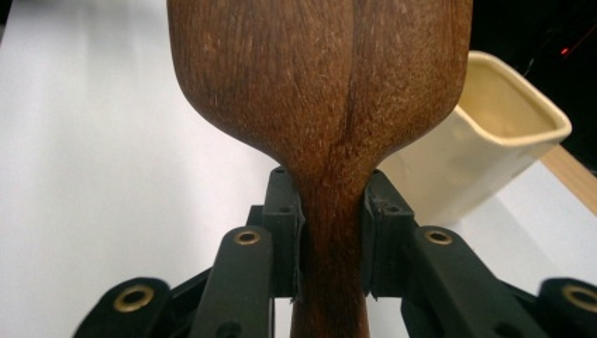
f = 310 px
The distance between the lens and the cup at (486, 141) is 0.158 meters.
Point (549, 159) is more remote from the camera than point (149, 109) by 0.105 meters.
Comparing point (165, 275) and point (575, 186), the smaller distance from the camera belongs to point (165, 275).
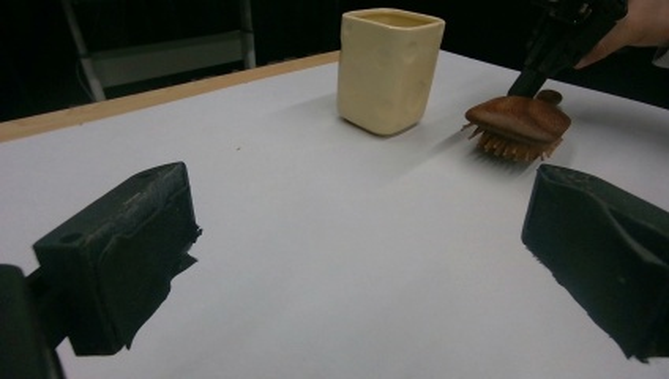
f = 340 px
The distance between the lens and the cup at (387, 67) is 0.317 meters.
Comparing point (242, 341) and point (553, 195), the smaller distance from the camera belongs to point (553, 195).
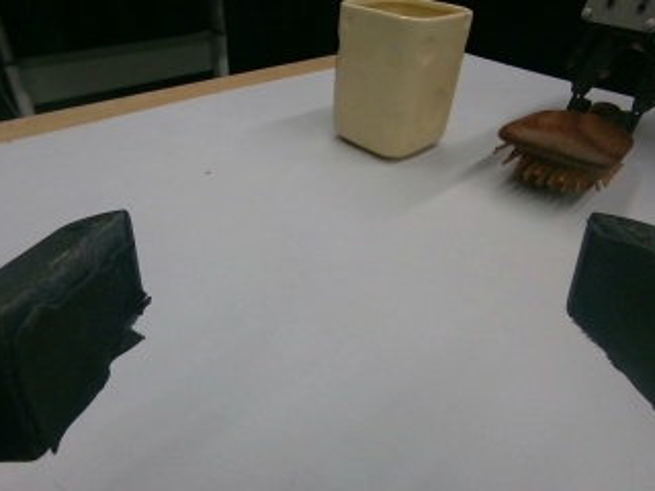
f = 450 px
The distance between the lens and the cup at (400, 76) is 0.325 meters.
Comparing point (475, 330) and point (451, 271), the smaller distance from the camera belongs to point (475, 330).
